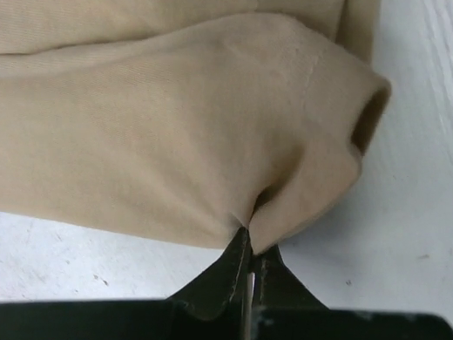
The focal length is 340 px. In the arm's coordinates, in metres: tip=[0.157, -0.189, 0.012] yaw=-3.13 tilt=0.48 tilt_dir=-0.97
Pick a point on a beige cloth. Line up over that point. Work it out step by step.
Beige cloth: pixel (179, 115)
Spot straight below the gripper: (258, 240)
Gap right in the picture ≈ -0.029 m
Gap up in the picture ≈ 0.053 m
Picture right, in the arm's axes = (cos(yaw), sin(yaw)) = (cos(-3.13), sin(-3.13)) = (-1.000, -0.012)
Picture up, in the arm's axes = (-sin(yaw), cos(yaw)) = (0.012, -1.000)
Move = gap right × picture right + gap up × picture up = -0.029 × (-1.000, -0.012) + 0.053 × (0.012, -1.000) = (0.030, -0.053) m
Target = tip + move = (0.157, -0.189) + (0.030, -0.053) = (0.187, -0.242) m
Distance to move = √(0.030² + (-0.053)²) = 0.061 m
Already lined up (within 0.02 m)? 0.061 ≥ 0.02, so no
